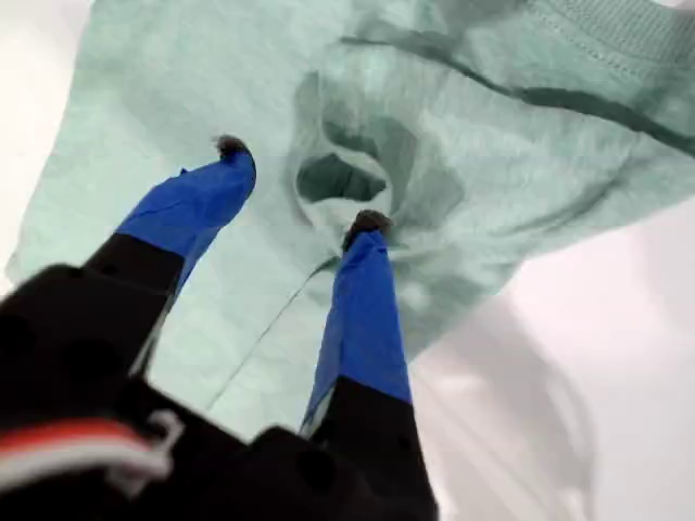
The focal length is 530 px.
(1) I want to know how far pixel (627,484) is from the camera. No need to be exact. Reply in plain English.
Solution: 24 cm from the camera.
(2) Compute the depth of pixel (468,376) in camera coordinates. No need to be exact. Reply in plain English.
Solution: 26 cm from the camera.
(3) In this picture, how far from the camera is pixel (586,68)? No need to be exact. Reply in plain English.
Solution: Depth: 19 cm.
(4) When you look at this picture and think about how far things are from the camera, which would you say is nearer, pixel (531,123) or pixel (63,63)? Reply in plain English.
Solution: Pixel (531,123), it seems.
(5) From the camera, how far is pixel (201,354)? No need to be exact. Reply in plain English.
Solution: Roughly 32 cm from the viewpoint.
